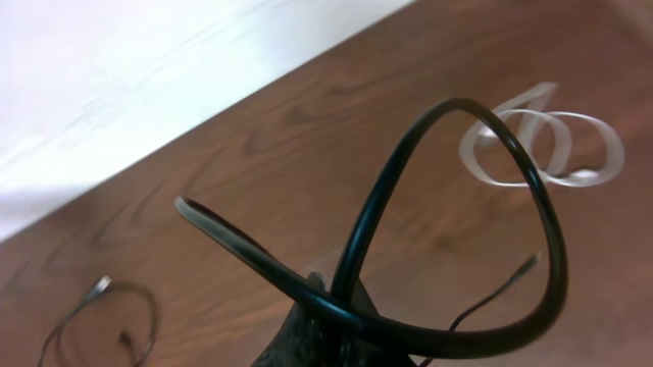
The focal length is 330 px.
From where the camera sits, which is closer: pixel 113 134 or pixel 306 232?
pixel 306 232

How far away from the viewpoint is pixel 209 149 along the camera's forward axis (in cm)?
57.2

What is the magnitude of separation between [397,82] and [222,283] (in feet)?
1.348

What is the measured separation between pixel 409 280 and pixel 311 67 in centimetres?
37.0

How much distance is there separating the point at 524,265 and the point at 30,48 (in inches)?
24.58

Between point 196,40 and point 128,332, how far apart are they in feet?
1.531

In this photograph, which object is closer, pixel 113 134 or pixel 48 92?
pixel 48 92

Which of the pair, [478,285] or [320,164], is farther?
[320,164]

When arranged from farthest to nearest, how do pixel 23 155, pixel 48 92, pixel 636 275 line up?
pixel 23 155
pixel 48 92
pixel 636 275

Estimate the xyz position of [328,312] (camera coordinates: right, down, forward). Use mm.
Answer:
(1, 27, 69)

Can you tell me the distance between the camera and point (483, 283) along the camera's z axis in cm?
41.5

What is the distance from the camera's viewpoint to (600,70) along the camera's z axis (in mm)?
438

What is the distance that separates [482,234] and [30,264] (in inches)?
31.00

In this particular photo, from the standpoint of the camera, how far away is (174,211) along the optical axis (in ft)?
1.841

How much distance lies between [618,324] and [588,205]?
0.448 ft

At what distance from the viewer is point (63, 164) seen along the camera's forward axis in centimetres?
53.8

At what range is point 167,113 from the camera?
532 millimetres

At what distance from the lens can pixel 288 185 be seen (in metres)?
0.518

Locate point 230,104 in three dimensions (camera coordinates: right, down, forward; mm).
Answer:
(-162, -135, 577)

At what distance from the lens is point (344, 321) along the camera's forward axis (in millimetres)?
65

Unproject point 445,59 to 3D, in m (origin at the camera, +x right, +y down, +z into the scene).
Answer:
(0.185, -0.185, 0.499)

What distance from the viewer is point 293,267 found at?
485 millimetres

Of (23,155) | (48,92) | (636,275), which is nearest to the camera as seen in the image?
(636,275)
